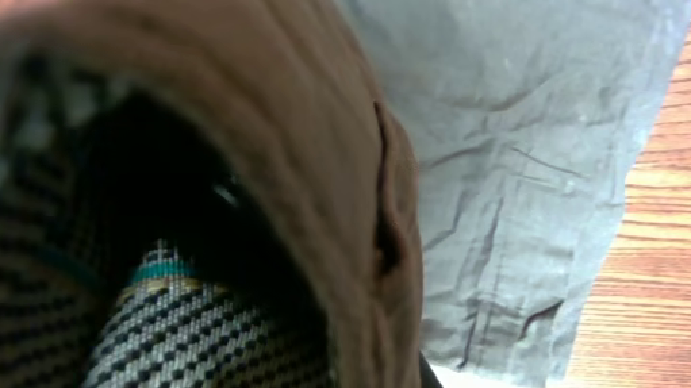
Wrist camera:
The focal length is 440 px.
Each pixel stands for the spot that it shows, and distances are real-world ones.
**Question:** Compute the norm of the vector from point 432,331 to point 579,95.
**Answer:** about 17.8 centimeters

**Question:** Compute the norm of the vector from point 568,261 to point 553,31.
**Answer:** about 14.0 centimeters

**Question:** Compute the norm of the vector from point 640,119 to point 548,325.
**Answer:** about 14.2 centimeters

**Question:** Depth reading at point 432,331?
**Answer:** about 29.8 centimeters

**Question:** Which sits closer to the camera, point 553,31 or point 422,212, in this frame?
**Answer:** point 553,31

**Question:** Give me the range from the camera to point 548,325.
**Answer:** about 28.2 centimeters

